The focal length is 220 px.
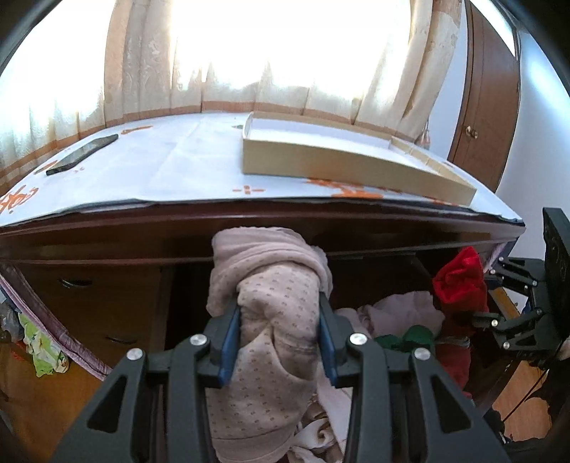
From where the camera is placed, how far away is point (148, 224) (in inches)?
4.80

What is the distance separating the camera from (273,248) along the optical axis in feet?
0.381

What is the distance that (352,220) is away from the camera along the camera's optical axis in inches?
5.94

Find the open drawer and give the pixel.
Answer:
(506, 370)

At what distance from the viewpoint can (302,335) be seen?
3.53 inches

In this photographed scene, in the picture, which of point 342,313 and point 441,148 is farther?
point 441,148

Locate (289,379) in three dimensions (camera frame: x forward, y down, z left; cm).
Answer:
(8.5, 6.2, -0.5)

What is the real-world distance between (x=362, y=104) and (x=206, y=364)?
0.790 m

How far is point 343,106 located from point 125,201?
706 mm

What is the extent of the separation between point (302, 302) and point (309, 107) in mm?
671

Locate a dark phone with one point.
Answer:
[82, 153]

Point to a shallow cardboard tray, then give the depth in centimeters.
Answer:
(342, 167), 17.3 centimeters

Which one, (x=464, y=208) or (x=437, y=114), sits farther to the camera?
(x=437, y=114)

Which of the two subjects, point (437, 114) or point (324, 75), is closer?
point (324, 75)

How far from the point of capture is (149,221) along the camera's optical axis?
4.76 inches

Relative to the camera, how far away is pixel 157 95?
450 mm

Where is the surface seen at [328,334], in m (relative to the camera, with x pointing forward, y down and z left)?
(0.085, 0.039, -0.021)

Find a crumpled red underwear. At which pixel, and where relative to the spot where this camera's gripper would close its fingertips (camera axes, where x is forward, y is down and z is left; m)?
[460,285], offset (0.010, 0.002, -0.160)

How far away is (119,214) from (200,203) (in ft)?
0.193

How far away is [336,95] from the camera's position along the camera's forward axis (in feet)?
1.843

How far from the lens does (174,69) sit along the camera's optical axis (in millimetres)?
408
